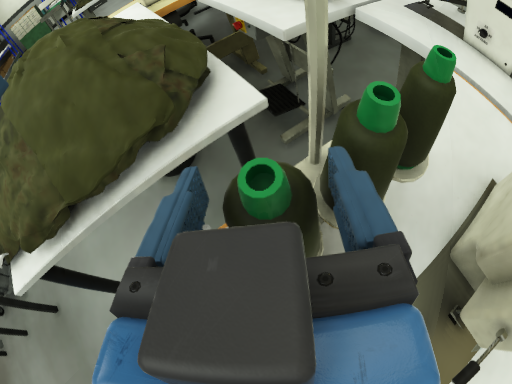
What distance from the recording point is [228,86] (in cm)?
46.4

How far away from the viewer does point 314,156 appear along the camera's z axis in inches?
11.71

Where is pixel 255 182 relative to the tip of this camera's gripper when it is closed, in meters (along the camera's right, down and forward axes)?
(-0.006, 0.006, -0.017)

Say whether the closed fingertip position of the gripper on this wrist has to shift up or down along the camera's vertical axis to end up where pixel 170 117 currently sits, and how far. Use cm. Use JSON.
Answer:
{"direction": "up", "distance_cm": 11.6}

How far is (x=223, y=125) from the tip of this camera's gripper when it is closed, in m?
0.292

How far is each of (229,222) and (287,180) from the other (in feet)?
0.151

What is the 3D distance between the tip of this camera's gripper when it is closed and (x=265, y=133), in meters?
1.303

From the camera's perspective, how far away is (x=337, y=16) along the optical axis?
674 millimetres

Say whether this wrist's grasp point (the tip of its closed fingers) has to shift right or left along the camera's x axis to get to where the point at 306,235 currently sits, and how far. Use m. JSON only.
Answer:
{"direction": "right", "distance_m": 0.027}

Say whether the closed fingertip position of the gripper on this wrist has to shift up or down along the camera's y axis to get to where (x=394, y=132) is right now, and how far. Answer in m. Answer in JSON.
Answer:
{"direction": "up", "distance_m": 0.031}

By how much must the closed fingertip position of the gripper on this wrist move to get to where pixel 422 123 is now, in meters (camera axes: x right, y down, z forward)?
(0.160, -0.057, 0.047)

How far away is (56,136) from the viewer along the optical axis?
1.062ft

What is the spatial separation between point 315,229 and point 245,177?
0.073 meters

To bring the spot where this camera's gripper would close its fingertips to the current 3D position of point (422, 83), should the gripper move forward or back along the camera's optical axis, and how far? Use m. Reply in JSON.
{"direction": "forward", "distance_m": 0.019}

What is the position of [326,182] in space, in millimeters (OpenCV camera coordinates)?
(69, -9, 240)

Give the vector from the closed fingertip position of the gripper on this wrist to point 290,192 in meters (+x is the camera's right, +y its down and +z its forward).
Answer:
(0.014, 0.011, -0.014)

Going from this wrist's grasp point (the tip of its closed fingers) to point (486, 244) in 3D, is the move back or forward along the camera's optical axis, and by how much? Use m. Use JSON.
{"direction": "forward", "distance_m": 0.041}

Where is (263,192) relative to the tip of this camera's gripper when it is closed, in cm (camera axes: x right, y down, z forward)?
(-0.2, 1.1, -3.2)

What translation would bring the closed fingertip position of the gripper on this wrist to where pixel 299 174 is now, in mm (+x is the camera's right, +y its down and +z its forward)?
(23, 0, 2)

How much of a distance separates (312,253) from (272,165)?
0.356 feet
